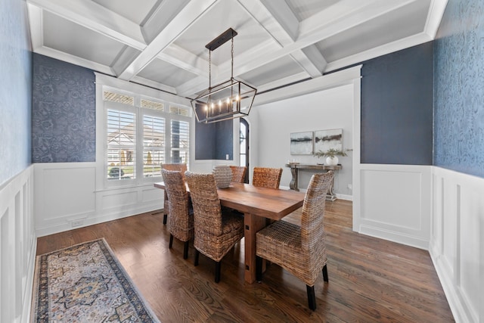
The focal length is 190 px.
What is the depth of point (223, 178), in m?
2.492
